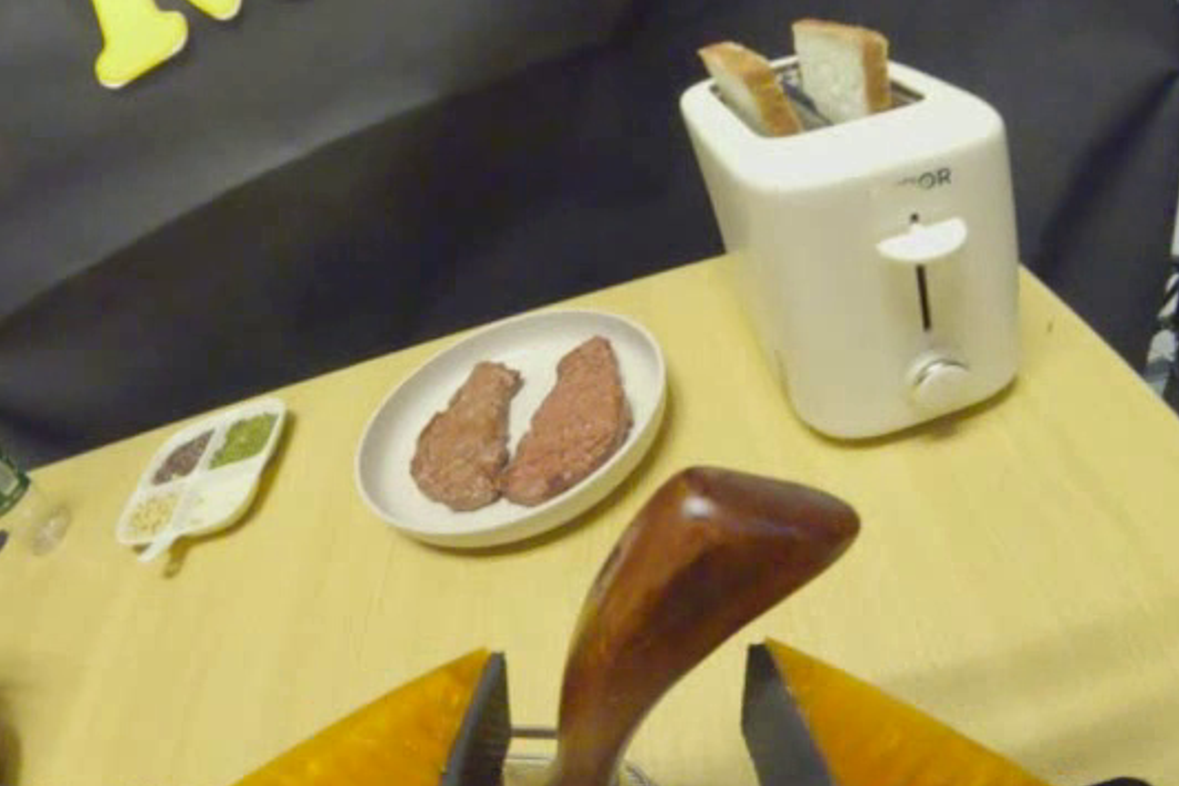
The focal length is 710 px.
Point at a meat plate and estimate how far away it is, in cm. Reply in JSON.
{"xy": [523, 342], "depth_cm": 50.0}
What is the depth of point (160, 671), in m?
0.35
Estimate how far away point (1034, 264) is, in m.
0.66
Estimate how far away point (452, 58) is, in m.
0.56
